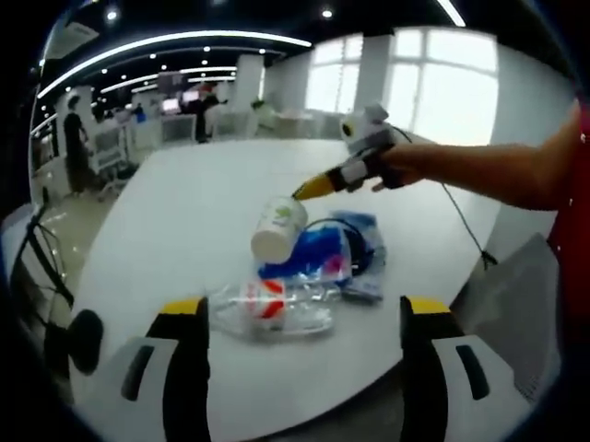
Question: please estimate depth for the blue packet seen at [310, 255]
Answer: 26 centimetres.

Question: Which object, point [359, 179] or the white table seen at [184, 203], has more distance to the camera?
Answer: The white table seen at [184, 203].

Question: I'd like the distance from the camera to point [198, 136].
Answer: 189 centimetres.

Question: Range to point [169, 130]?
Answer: 167 centimetres.

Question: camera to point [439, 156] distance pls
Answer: 23 centimetres.

